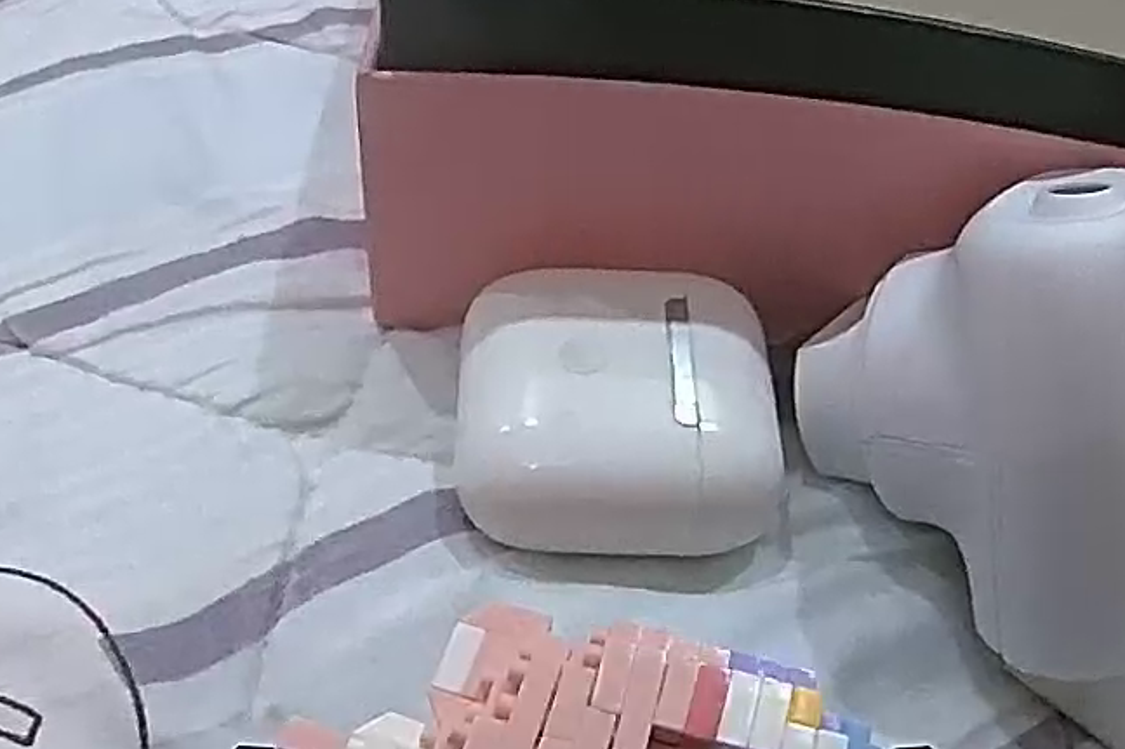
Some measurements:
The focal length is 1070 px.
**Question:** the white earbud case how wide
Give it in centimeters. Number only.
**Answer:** 4.2

